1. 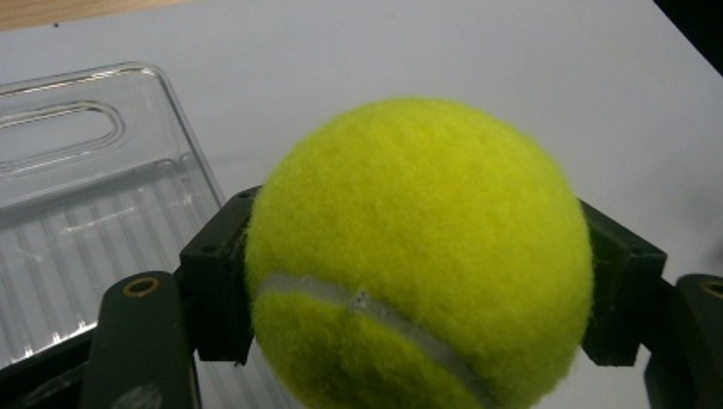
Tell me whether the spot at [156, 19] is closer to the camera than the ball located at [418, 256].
No.
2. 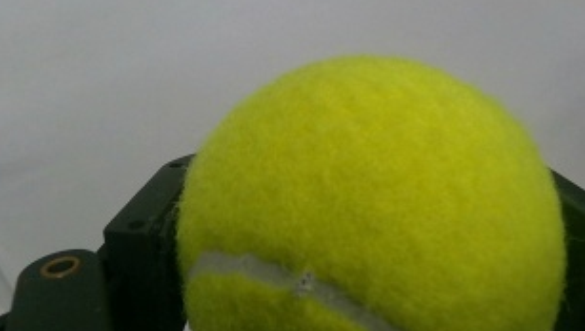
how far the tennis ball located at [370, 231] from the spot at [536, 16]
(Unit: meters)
0.385
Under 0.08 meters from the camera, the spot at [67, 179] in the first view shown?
No.
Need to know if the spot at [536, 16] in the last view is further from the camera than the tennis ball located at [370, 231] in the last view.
Yes.
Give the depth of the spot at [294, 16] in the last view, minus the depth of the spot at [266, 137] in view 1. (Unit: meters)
0.041
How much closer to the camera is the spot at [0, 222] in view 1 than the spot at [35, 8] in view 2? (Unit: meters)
0.052
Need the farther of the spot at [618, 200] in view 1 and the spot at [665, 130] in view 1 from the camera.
spot at [665, 130] in view 1
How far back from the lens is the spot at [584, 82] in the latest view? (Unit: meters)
0.333
